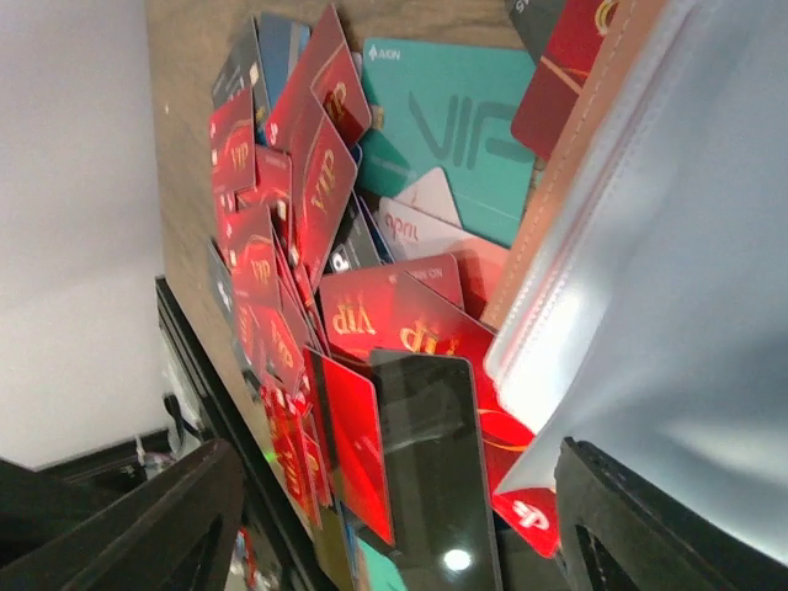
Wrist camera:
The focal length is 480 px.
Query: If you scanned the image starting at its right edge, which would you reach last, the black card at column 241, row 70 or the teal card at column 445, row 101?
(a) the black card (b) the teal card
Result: a
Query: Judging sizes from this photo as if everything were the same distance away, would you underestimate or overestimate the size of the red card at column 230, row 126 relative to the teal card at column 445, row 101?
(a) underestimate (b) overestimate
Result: a
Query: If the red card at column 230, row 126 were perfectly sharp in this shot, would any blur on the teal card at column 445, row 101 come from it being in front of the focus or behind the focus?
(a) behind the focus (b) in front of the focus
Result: b
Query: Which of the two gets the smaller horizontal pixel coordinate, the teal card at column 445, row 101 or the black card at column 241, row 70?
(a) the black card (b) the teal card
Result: a
